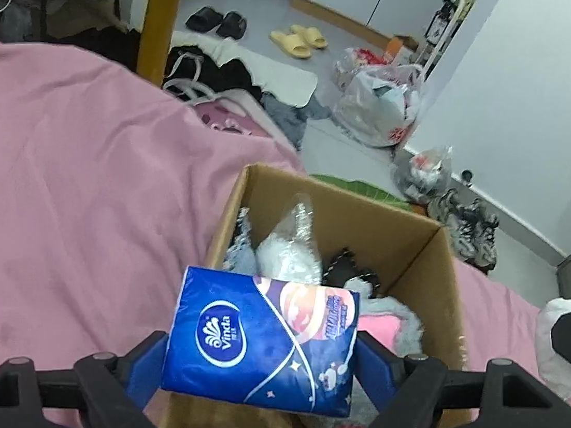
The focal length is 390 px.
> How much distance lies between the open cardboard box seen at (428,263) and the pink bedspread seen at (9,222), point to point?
about 32.7 cm
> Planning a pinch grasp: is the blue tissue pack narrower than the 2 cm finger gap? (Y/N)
N
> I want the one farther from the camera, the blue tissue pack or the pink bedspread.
the pink bedspread
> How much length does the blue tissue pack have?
about 6.5 cm
